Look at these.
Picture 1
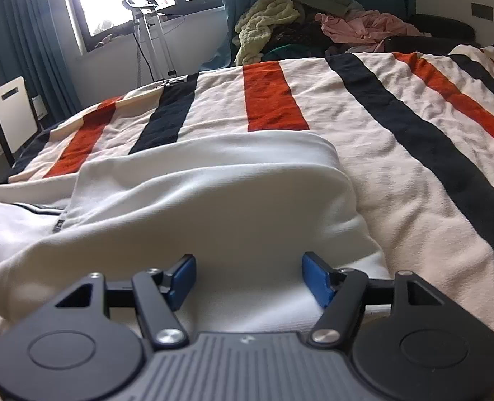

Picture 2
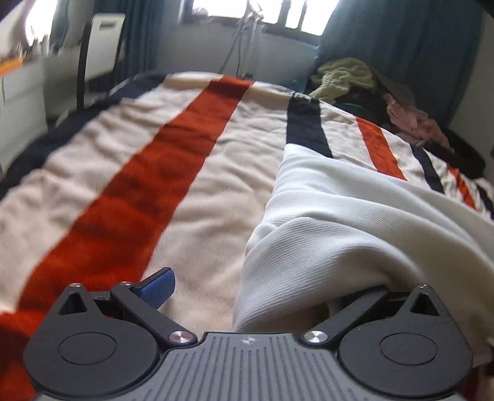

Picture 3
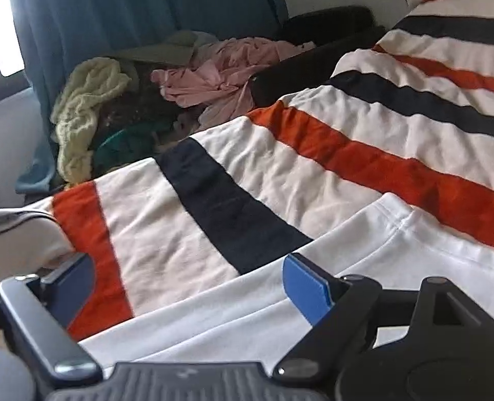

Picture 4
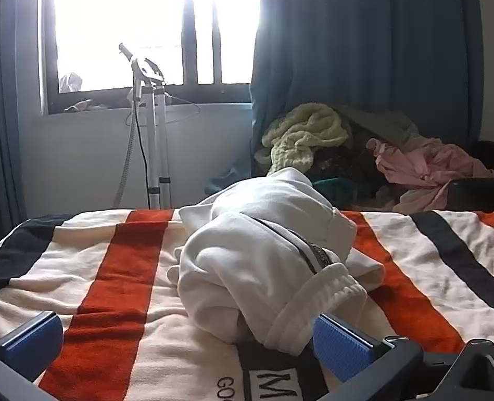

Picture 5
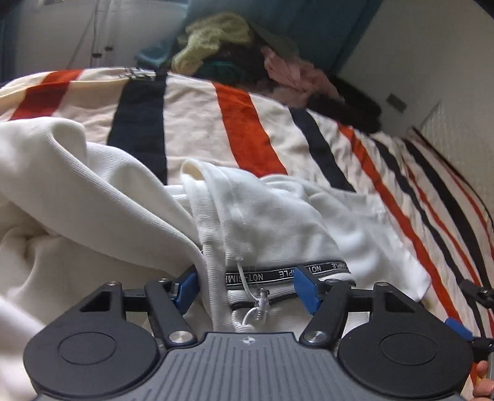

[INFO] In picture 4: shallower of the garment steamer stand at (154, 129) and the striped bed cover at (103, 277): the striped bed cover
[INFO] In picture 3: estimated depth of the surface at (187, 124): 131.4 cm
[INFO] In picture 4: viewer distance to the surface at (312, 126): 165.0 cm
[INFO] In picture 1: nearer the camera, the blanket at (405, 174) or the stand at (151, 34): the blanket
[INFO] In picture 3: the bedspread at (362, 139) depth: 57.0 cm
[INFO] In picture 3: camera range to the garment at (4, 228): 45.4 cm
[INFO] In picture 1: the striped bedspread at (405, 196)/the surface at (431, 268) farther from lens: the striped bedspread at (405, 196)
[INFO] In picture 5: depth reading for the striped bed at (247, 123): 45.9 cm
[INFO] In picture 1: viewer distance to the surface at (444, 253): 17.0 cm
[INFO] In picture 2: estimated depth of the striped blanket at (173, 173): 27.6 cm
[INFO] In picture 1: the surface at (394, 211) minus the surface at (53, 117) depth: -129.8 cm
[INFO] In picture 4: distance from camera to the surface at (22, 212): 176.4 cm
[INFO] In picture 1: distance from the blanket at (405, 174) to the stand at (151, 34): 172.9 cm
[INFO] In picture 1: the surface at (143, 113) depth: 57.8 cm
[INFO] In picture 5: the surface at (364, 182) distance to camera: 54.5 cm
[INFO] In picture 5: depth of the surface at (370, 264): 30.9 cm
